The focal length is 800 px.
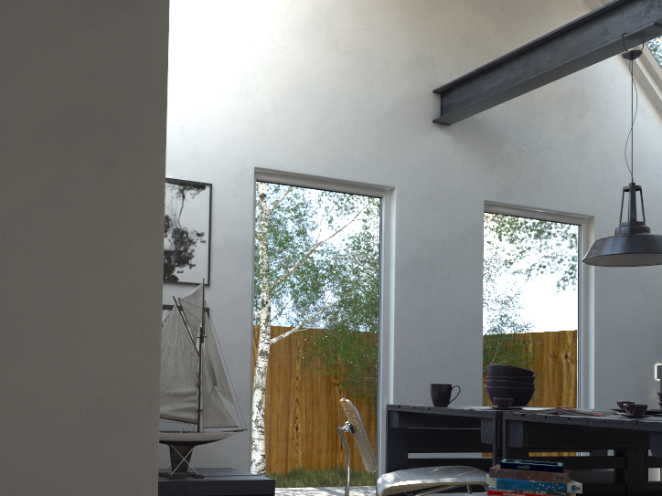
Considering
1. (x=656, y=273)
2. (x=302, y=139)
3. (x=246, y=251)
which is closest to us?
(x=246, y=251)

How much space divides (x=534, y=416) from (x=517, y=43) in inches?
132

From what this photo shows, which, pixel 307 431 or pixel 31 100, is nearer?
pixel 31 100

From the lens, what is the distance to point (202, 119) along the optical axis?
4579mm

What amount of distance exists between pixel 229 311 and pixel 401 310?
118cm

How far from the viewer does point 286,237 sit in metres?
4.86

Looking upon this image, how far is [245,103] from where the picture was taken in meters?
4.74

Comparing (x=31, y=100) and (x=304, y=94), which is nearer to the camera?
(x=31, y=100)

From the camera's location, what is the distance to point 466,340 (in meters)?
5.35

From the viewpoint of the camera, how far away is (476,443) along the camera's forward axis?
4.32 m

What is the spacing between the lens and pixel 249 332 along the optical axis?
455cm

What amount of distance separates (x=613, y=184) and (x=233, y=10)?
3052 millimetres

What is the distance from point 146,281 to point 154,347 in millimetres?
204

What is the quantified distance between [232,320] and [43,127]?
2.33 metres

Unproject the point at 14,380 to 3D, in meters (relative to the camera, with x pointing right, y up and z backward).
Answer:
(-0.90, -0.37, -2.16)

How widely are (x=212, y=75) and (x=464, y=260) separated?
79.2 inches

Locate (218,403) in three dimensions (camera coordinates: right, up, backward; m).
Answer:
(-0.56, -0.77, -3.90)

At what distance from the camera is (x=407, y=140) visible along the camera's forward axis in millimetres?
5309

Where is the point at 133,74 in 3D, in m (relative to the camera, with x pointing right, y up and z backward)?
(-0.60, 0.54, -2.49)

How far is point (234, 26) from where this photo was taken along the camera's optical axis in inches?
188

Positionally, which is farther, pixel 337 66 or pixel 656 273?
pixel 656 273

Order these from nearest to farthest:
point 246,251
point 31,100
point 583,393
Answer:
point 31,100, point 246,251, point 583,393

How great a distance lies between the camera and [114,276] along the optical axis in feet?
7.75
